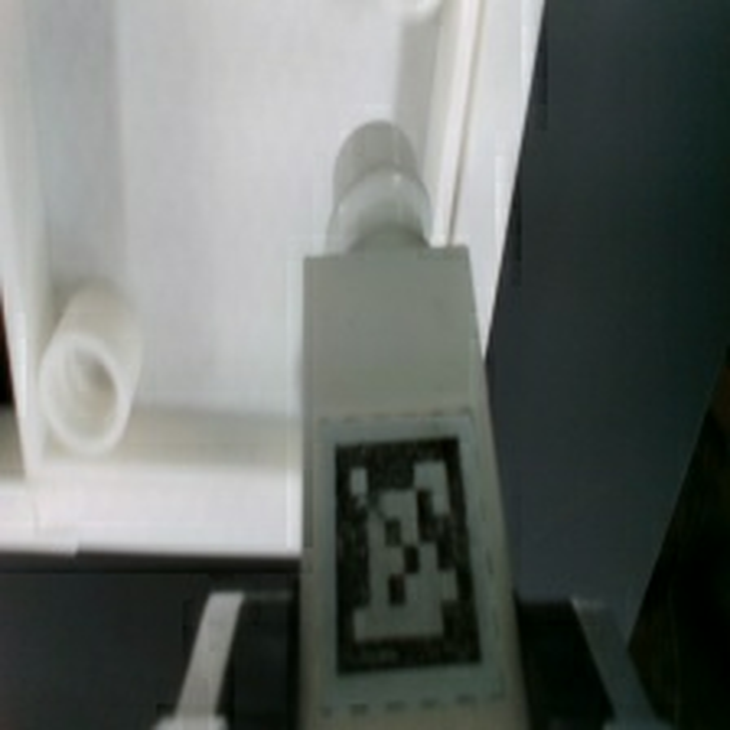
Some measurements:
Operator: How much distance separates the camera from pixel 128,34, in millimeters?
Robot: 190 mm.
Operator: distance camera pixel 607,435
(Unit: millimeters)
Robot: That's 286 mm.
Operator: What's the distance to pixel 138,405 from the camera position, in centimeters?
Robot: 23.8 cm.
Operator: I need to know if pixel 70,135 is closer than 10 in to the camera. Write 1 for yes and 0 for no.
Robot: 1
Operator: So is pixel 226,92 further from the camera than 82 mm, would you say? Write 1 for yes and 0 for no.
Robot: 1
